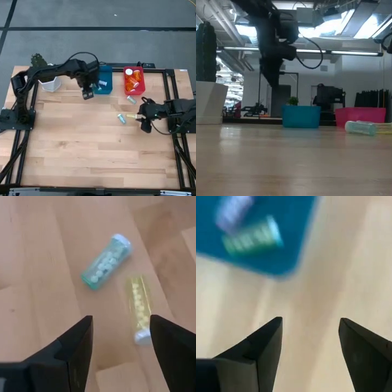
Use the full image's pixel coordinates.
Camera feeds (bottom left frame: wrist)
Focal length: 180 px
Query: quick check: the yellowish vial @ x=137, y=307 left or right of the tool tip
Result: Right
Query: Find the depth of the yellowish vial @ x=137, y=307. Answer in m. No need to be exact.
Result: ~0.19 metres
